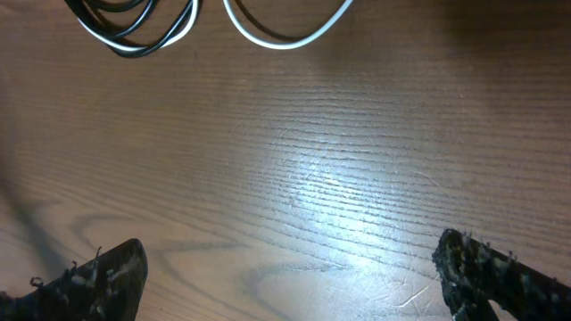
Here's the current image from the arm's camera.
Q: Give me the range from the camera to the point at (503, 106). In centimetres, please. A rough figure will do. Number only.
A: 14
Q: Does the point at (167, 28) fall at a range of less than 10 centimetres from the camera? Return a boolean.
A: False
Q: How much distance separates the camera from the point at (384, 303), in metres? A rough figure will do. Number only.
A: 0.20
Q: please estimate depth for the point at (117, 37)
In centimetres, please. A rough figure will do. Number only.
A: 21
